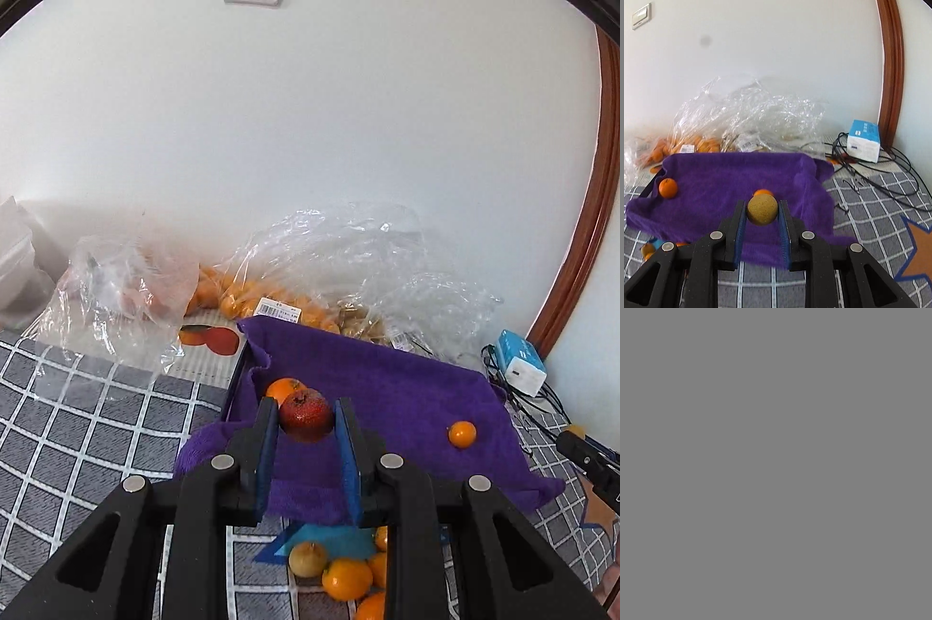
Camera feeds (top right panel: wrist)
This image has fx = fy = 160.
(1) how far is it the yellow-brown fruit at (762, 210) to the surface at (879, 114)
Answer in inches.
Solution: 22.2
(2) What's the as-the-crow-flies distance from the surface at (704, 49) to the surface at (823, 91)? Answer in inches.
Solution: 14.5
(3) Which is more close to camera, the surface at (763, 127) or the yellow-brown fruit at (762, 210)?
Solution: yellow-brown fruit at (762, 210)
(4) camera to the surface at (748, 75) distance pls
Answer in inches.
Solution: 15.9
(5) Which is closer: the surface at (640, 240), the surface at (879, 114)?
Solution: surface at (640, 240)
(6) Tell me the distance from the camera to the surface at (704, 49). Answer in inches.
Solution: 13.7
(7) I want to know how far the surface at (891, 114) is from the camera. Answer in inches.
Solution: 17.2
